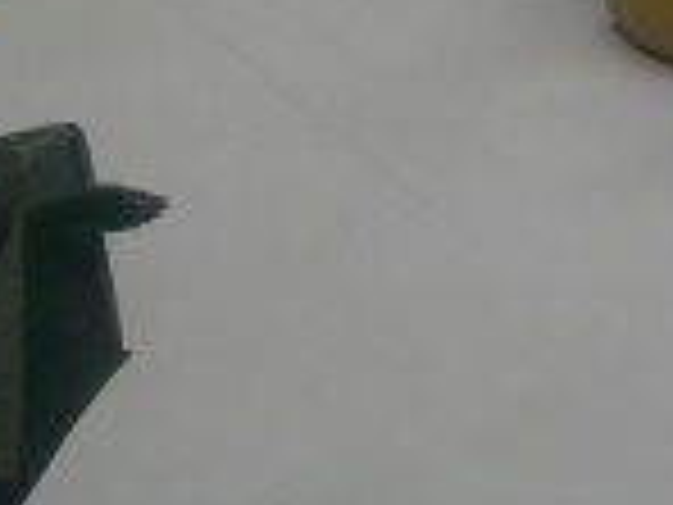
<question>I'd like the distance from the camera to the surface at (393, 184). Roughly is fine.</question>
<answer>35 centimetres</answer>
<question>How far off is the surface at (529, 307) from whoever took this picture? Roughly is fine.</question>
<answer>29 centimetres</answer>
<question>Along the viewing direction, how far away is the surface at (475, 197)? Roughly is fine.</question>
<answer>34 centimetres</answer>
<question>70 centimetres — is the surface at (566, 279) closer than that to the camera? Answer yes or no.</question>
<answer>yes</answer>
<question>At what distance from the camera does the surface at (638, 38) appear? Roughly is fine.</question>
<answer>41 centimetres</answer>
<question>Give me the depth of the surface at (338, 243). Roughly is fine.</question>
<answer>33 centimetres</answer>
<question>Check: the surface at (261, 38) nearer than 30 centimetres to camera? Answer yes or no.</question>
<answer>no</answer>
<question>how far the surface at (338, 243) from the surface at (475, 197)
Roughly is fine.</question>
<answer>5 centimetres</answer>
